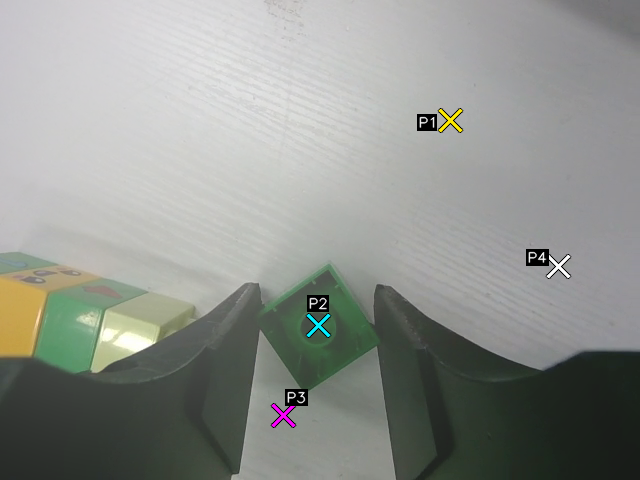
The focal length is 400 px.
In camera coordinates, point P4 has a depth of 6 inches.
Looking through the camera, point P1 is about 6 inches away.
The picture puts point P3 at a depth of 6 inches.
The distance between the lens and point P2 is 6 inches.
